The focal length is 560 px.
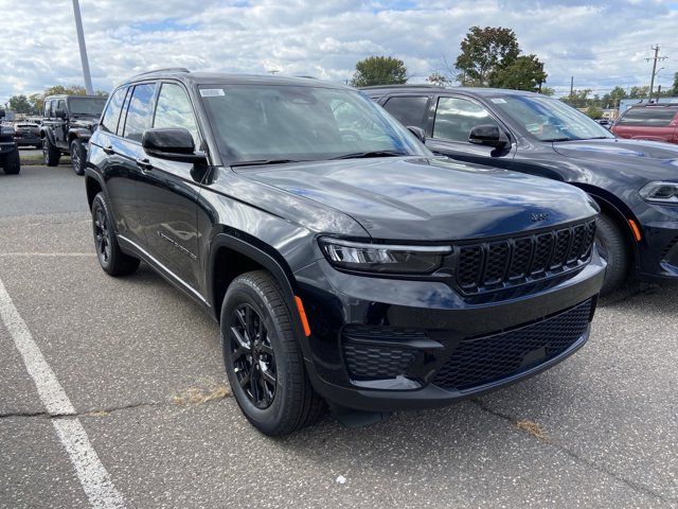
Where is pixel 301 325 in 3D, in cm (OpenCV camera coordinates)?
(-15, 29, 228)

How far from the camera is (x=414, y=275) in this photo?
220cm

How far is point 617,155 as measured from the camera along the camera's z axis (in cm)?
459

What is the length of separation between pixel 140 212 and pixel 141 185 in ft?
0.78

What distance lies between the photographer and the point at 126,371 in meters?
3.40

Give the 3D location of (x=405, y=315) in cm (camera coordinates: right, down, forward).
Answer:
(25, 23, 214)

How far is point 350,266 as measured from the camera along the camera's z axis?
219 centimetres

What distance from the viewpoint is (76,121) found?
13.9m

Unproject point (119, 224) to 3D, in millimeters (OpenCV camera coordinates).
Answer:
(-1854, -255, 4699)

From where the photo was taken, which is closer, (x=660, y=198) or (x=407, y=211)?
(x=407, y=211)

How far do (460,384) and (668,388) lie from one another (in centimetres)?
170

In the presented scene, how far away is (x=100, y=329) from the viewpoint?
405 cm

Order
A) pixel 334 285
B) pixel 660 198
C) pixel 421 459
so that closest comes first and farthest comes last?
pixel 334 285 < pixel 421 459 < pixel 660 198

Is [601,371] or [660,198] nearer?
[601,371]

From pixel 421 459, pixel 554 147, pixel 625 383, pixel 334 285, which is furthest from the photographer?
pixel 554 147

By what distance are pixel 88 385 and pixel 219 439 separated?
3.34ft

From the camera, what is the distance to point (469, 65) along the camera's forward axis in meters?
51.6

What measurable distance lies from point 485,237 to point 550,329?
66cm

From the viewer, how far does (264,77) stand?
372 centimetres

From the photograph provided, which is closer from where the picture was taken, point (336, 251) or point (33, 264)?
point (336, 251)

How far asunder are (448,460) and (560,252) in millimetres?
1094

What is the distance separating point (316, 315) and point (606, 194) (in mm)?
3158

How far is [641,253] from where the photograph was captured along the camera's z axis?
4.25 metres
